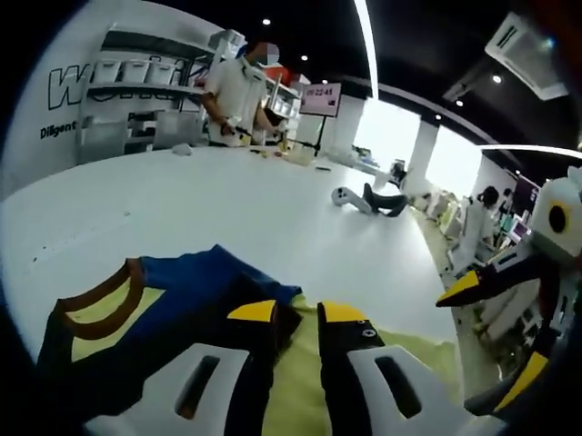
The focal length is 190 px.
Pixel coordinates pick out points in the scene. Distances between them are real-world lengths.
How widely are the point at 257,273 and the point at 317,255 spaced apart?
12.5cm

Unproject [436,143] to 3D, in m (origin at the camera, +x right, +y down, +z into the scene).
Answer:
(3.987, -2.081, 4.085)

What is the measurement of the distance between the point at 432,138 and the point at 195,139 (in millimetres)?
5643

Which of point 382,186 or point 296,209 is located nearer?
point 296,209

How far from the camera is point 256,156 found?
100.5 cm

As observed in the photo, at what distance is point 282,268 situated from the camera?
263mm

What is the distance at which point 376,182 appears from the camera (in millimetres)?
1263

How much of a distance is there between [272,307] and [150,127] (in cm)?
240.3

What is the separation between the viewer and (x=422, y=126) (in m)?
4.151

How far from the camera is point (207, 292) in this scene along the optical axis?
18.1 centimetres

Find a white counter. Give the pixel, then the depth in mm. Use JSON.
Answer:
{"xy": [227, 209], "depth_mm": 379}

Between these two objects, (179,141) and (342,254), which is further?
(179,141)

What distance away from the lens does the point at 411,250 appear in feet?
1.375

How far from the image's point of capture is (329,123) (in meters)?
4.466

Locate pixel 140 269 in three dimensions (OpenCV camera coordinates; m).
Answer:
(-0.181, 0.060, 0.164)

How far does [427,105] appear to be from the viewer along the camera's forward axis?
3.421 m

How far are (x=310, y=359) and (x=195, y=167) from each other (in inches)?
25.71

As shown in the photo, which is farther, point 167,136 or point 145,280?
point 167,136
